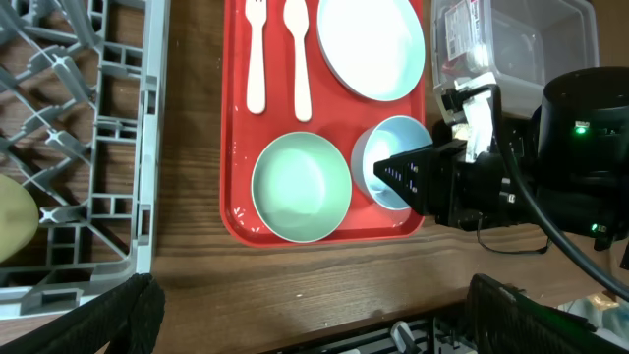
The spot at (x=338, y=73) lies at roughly 41 cm from the camera.
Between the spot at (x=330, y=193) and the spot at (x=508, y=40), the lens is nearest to the spot at (x=330, y=193).
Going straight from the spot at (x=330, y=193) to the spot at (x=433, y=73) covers 28 cm.
